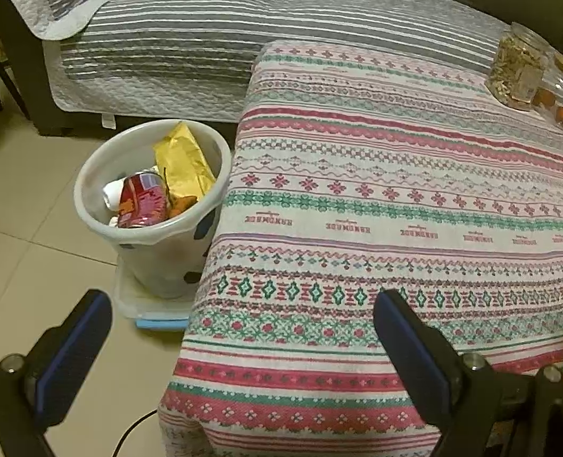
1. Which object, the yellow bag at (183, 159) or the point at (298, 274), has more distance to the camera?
The yellow bag at (183, 159).
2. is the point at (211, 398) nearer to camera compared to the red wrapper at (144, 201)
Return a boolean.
True
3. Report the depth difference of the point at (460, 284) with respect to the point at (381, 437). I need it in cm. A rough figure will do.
Approx. 7 centimeters.
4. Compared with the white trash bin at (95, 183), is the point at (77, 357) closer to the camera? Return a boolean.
True
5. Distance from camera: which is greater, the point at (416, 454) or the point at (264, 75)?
The point at (264, 75).
